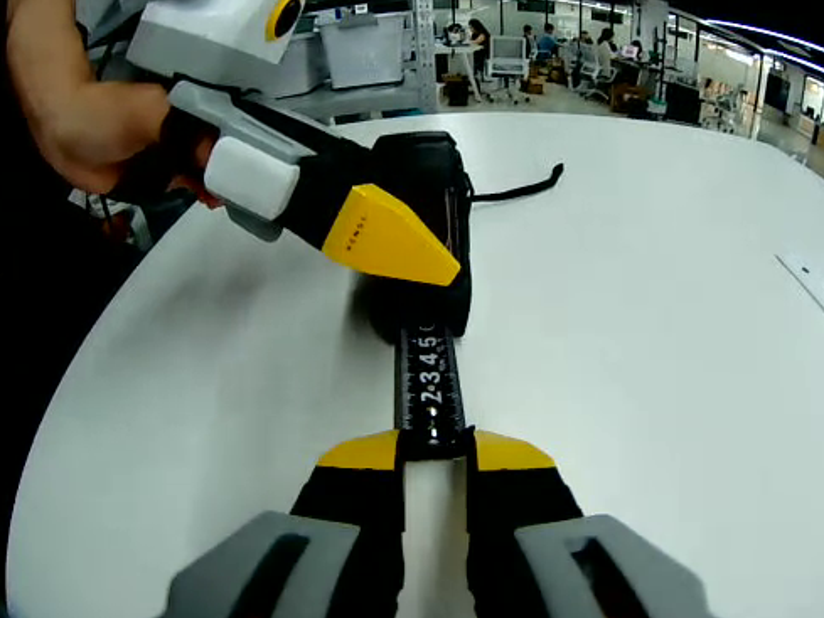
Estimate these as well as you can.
true width of the tape measure at (430, 421): 2.5 cm
